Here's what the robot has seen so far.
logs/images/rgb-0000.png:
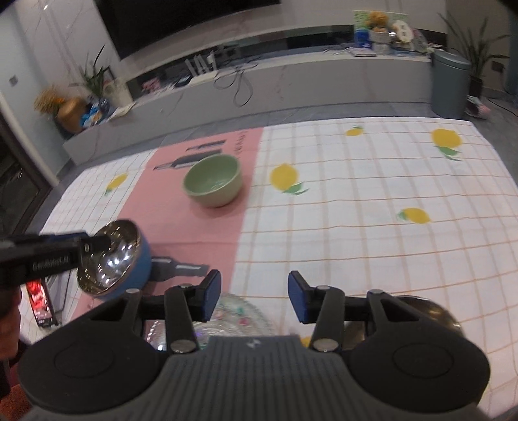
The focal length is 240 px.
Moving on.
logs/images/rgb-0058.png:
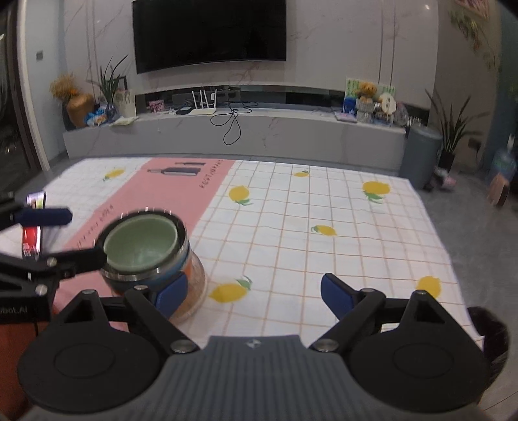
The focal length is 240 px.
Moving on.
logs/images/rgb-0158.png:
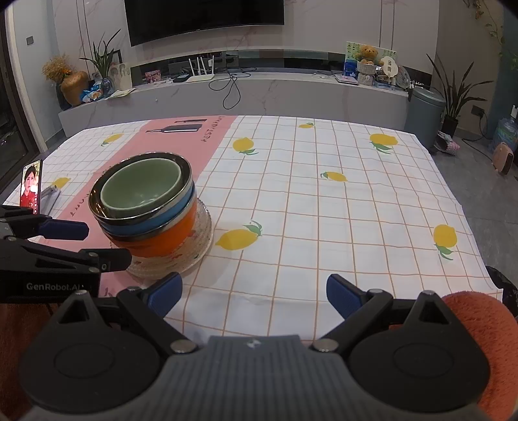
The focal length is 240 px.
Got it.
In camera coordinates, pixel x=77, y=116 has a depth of 172.5 cm.
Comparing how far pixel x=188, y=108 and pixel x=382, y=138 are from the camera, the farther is pixel x=188, y=108.
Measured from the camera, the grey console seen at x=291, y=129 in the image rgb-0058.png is 149.9 cm away.
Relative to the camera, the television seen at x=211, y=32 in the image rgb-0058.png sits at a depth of 131.5 cm.
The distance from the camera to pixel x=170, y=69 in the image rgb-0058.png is 160.2 cm.
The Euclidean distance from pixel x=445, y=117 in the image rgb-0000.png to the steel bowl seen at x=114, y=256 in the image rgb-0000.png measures 159.1 cm.
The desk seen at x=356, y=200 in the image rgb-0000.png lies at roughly 29.8 cm from the camera.
